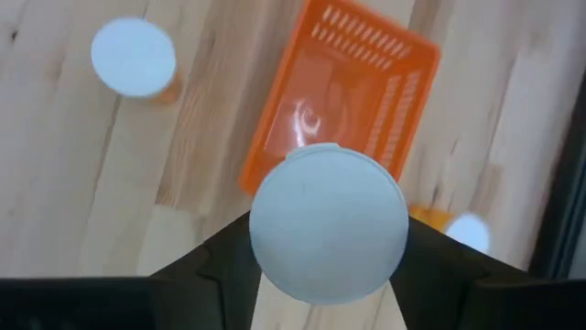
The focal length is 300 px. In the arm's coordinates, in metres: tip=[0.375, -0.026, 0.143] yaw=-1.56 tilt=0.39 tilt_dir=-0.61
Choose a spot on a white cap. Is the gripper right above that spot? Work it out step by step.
White cap: pixel (330, 214)
Spot straight below the gripper: (321, 217)
Offset right in the image ≈ -0.006 m (as if seen from straight overhead; perspective puts the point's pixel right of the landing spot)
Offset up in the image ≈ 0.007 m
Image right, in the arm's axes = (cos(yaw), sin(yaw)) = (cos(-1.56), sin(-1.56)) = (0.011, -1.000)
Image up, in the arm's axes = (-sin(yaw), cos(yaw)) = (1.000, 0.011)
Move = offset right · image right + offset up · image up = -0.006 · (0.011, -1.000) + 0.007 · (1.000, 0.011) = (0.007, 0.006) m
Target = tip + move = (0.375, -0.026) + (0.007, 0.006) = (0.382, -0.020) m
Length of the move = √(0.007² + 0.006²) = 0.009 m
Lined up (within 0.02 m)? 0.009 < 0.02, so yes
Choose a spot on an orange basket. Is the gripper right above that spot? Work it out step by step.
Orange basket: pixel (352, 83)
Spot straight below the gripper: (321, 217)
Offset right in the image ≈ 0.081 m
Offset up in the image ≈ 0.087 m
Image right, in the arm's axes = (cos(yaw), sin(yaw)) = (cos(-1.56), sin(-1.56)) = (0.011, -1.000)
Image up, in the arm's axes = (-sin(yaw), cos(yaw)) = (1.000, 0.011)
Move = offset right · image right + offset up · image up = 0.081 · (0.011, -1.000) + 0.087 · (1.000, 0.011) = (0.088, -0.080) m
Target = tip + move = (0.375, -0.026) + (0.088, -0.080) = (0.463, -0.106) m
Length of the move = √(0.088² + (-0.080)²) = 0.119 m
Lined up (within 0.02 m)? 0.119 ≥ 0.02, so no
